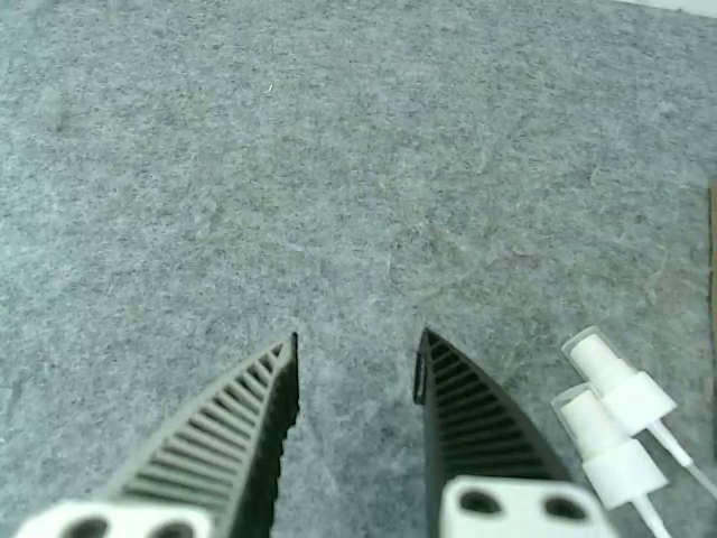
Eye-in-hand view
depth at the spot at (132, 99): 0.236 metres.
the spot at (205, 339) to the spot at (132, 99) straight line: 0.126 metres.
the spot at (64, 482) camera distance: 0.165 metres.
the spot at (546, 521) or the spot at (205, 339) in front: The spot at (546, 521).
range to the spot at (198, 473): 0.084 metres.
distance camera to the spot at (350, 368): 0.184 metres.
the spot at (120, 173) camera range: 0.219 metres.
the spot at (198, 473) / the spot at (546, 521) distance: 0.054 metres.
